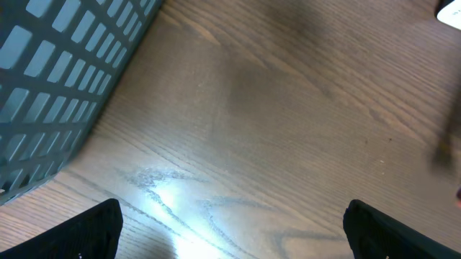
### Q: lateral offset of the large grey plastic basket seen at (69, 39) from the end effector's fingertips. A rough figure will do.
Left by 5 inches

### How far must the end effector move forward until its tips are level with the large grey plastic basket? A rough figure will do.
5 inches

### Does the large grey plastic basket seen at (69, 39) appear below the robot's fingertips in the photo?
No

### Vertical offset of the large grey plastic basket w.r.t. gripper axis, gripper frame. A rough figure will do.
Up by 2 inches

